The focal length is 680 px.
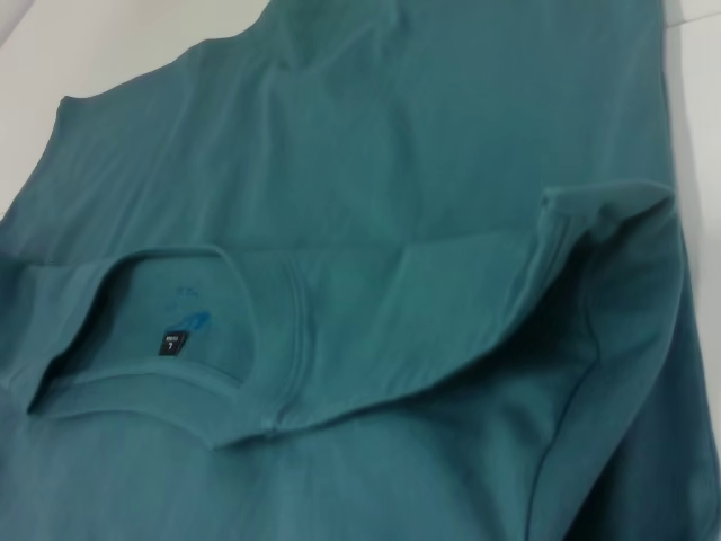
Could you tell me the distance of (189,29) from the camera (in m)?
0.618

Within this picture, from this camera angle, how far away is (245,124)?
1.504 ft

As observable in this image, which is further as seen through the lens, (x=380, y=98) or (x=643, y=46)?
(x=380, y=98)

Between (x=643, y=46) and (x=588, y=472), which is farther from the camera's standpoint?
(x=643, y=46)

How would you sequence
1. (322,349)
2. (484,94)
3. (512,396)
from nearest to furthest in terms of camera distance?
(512,396) < (322,349) < (484,94)

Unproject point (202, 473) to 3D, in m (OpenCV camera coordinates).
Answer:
(-0.071, 0.086, 0.296)

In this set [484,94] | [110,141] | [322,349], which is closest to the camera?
[322,349]

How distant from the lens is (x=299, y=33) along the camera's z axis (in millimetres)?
486

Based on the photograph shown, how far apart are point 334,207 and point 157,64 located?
0.340 meters

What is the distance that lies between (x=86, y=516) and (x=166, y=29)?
1.573ft

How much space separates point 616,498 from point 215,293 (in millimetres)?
232

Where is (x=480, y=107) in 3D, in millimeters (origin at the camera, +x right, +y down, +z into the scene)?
(57, -84, 346)

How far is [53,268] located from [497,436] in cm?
36.2

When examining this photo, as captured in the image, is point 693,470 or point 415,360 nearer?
point 693,470

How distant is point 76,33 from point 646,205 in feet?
2.403

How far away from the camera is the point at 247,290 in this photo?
1.152ft

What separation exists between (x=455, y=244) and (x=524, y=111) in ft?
0.260

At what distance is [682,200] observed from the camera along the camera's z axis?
258 mm

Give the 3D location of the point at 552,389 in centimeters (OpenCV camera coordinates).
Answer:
(6.4, 4.0, 23.8)

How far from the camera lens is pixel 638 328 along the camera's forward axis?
0.237 metres

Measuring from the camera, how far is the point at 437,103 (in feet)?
1.198

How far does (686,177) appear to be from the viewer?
0.865 feet

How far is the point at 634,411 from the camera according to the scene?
219 mm
